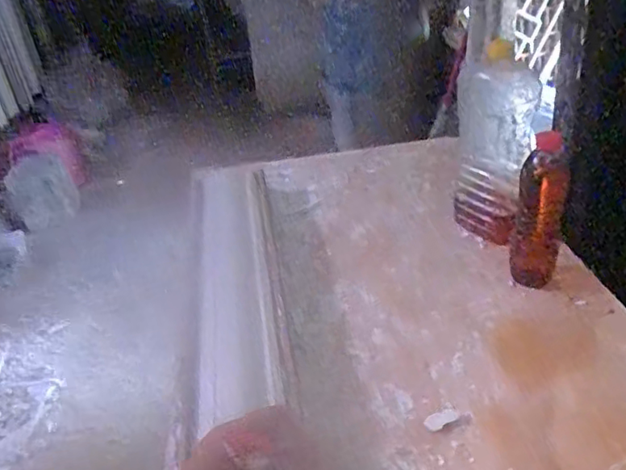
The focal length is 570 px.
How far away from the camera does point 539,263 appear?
2.694 ft

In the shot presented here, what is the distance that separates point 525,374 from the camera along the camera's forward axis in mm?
698

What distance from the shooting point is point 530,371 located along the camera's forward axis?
0.703 meters

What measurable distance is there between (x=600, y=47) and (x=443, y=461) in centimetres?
112.6

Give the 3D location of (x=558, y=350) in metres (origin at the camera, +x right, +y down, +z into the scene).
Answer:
(0.310, 0.145, 0.724)

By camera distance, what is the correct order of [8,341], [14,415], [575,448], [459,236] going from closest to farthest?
[575,448]
[459,236]
[14,415]
[8,341]

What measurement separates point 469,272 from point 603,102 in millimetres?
787

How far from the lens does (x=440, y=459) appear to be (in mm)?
607

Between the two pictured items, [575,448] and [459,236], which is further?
[459,236]

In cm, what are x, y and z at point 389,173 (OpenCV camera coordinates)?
(15.2, -12.3, 114.2)

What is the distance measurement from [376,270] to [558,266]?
266mm

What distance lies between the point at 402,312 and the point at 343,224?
0.253m

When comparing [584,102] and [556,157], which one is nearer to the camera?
[556,157]

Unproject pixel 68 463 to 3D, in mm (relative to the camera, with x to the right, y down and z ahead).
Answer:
(-714, 667, 1680)

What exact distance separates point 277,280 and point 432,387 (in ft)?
0.922

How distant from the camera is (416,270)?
35.54 inches

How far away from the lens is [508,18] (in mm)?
2315

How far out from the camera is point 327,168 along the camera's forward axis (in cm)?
124.5

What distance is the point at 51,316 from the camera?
2306 mm

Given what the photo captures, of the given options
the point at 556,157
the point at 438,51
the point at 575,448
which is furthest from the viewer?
the point at 438,51

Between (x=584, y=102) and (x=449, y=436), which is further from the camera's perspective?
(x=584, y=102)

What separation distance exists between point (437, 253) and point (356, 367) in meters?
0.294

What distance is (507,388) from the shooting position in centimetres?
67.8
